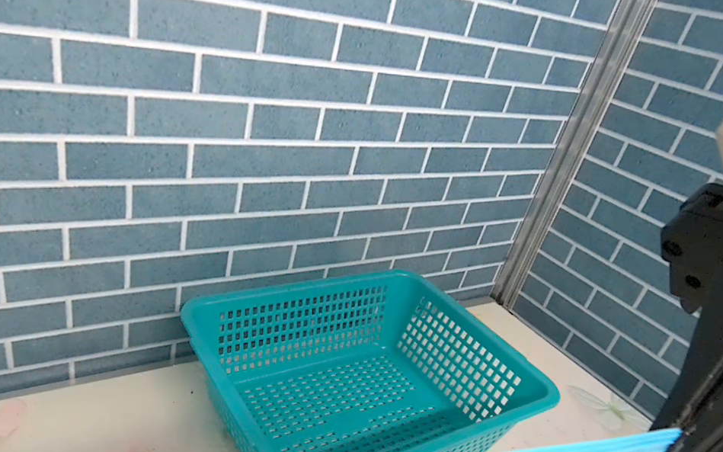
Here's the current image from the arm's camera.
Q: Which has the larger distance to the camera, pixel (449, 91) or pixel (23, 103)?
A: It's pixel (449, 91).
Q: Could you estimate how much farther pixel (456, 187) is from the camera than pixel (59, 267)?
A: By about 0.34 meters.
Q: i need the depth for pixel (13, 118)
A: Close to 0.41 meters.
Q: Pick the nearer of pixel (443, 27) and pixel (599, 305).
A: That's pixel (443, 27).
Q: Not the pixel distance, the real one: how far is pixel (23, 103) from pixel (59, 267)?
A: Around 0.16 meters.
